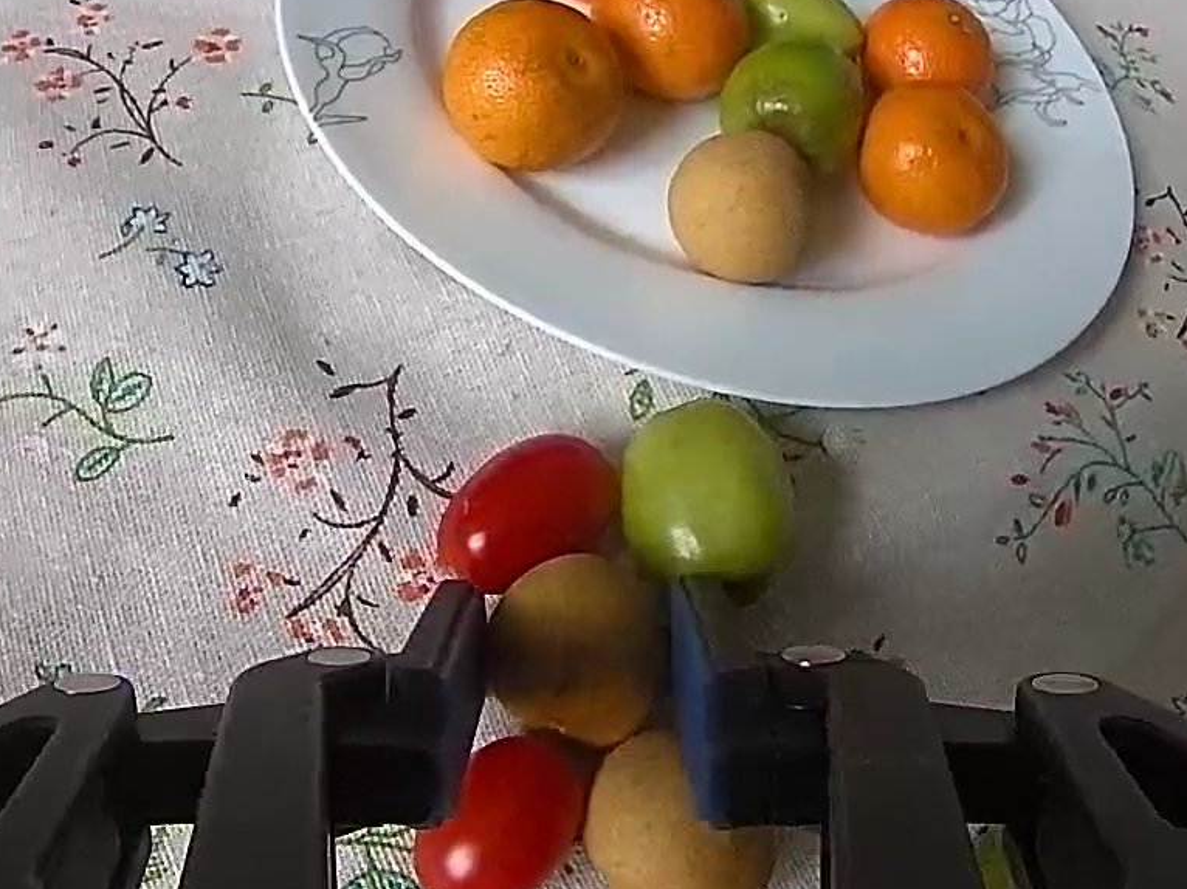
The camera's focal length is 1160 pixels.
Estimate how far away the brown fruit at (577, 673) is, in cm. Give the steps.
True size: about 2.4 cm
Endpoints: (577, 555), (577, 741)
Size in pixels = 741 - 555 = 186 px
Distance from the camera = focal length * true size / size in pixels = 1160 * 2.4 / 186 = 15.0 cm
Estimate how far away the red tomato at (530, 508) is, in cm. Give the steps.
True size: about 3.0 cm
Endpoints: (438, 549), (615, 472)
Size in pixels = sqrt((615 - 438)^2 + (549 - 472)^2) = 193 px
Distance from the camera = focal length * true size / size in pixels = 1160 * 3.0 / 193 = 18.0 cm
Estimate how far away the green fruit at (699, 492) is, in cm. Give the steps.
True size: about 2.6 cm
Endpoints: (620, 492), (792, 492)
Size in pixels = 792 - 620 = 172 px
Distance from the camera = focal length * true size / size in pixels = 1160 * 2.6 / 172 = 17.5 cm
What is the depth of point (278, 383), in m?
0.190
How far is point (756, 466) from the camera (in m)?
0.174
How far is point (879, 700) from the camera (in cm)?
9.6
